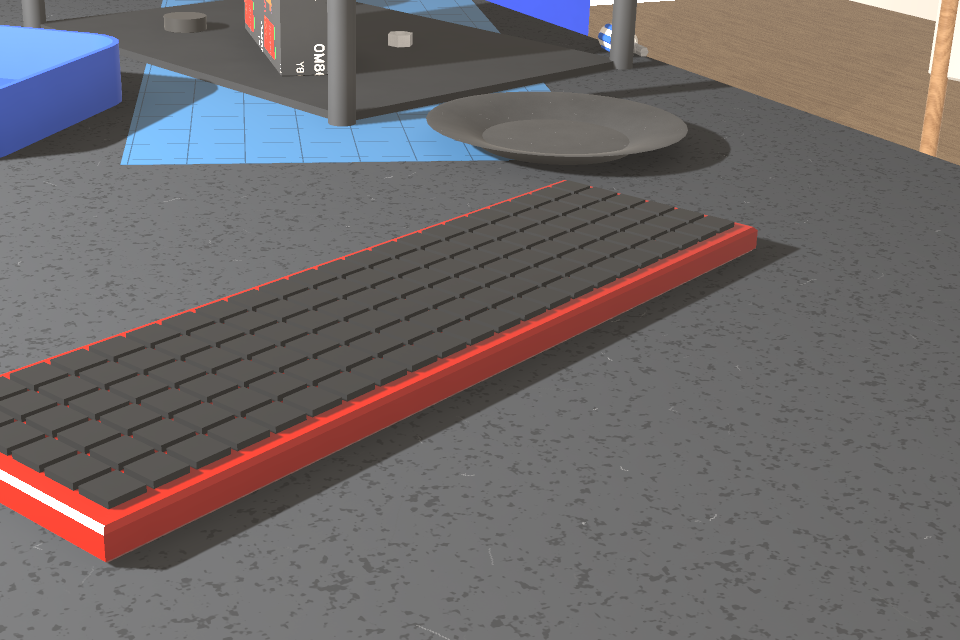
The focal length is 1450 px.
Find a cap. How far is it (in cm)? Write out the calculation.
Location: (185, 22)
Edge pixels: (164, 22), (206, 22)
Size in the image = 206 - 164 = 42 px
Real size: about 3.6 cm
Depth = focal length * real size / size in the image = 1450 * 3.6 / 42 = 124.3 cm
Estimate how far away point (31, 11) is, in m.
1.277
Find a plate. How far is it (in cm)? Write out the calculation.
Location: (556, 126)
Edge pixels: (427, 123), (686, 132)
Size in the image = sqrt((686 - 427)^2 + (132 - 123)^2) = 259 px
Real size: about 17.2 cm
Depth = focal length * real size / size in the image = 1450 * 17.2 / 259 = 96.3 cm
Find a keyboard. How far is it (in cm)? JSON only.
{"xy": [327, 358], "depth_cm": 59.5}
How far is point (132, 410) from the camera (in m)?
0.544
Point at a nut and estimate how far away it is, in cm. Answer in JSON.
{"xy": [400, 39], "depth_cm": 123.6}
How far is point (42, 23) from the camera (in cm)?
128.5
